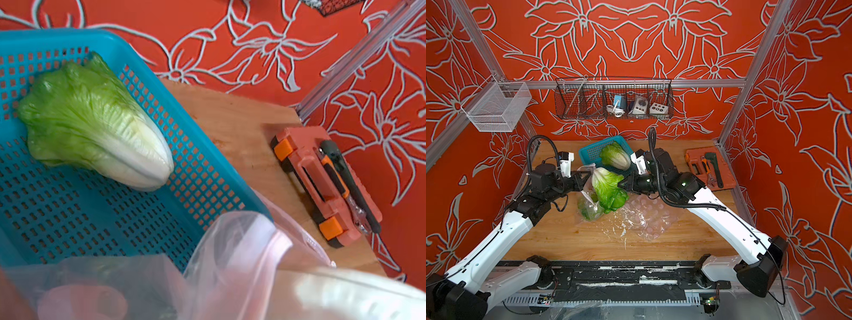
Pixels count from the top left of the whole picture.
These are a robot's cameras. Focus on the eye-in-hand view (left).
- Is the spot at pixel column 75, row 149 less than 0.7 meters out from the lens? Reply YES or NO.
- YES.
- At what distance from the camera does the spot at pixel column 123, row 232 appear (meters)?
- Depth: 0.365 meters.
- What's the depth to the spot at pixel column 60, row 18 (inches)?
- Maybe 17.8 inches.
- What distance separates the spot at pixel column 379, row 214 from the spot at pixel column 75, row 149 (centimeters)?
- Somewhere around 66.1 centimeters.
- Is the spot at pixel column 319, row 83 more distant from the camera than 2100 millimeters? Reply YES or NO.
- NO.
